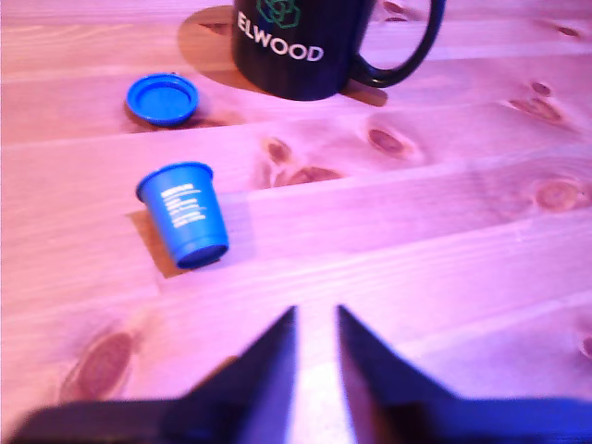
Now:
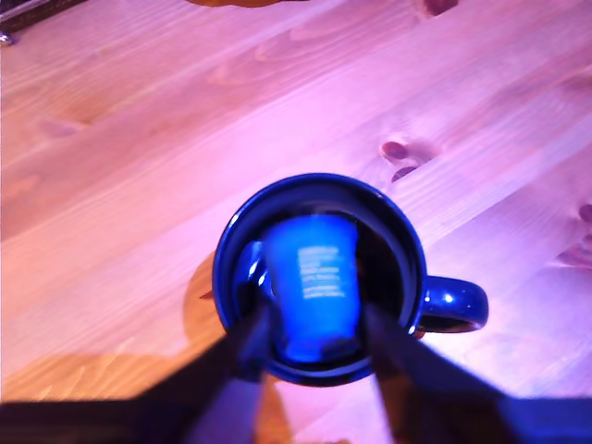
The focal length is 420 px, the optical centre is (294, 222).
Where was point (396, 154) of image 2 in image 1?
[393, 9]
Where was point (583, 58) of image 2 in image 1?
[551, 16]
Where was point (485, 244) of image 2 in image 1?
[450, 75]
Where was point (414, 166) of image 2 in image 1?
[406, 19]
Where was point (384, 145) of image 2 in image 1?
[385, 2]
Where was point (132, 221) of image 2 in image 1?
out of view
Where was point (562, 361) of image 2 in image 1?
[499, 158]
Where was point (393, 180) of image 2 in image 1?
[387, 21]
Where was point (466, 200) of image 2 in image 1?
[442, 49]
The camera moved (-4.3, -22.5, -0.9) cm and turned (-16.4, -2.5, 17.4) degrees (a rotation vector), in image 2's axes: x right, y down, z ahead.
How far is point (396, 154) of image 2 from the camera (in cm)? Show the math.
Match in image 1: (393, 9)
Lens distortion: small
Without the rotation = (393, 9) rotated by (16.4, 2.5, -17.4) degrees = (332, -206)
Disparity in y = -206 − 154 = -360 px
Pixels from centre = -206 − 222 = -428 px
Depth = (focal length × move down − pixels from centre × move ahead) / disparity = (420 × (-22.5) − (-428) × (-0.9)) / (-360) = (-9450 − 385.2) / (-360) = -9835.2 / (-360) = 27.3 cm
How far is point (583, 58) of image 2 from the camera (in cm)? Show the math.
Match in image 1: (551, 16)
Lens distortion: small
Without the rotation = (551, 16) rotated by (16.4, 2.5, -17.4) degrees = (530, -272)
Disparity in y = -272 − 58 = -330 px
Pixels from centre = -272 − 222 = -494 px
Depth = (focal length × move down − pixels from centre × move ahead) / disparity = (420 × (-22.5) − (-494) × (-0.9)) / (-330) = (-9450 − 444.6) / (-330) = -9894.6 / (-330) = 30.0 cm
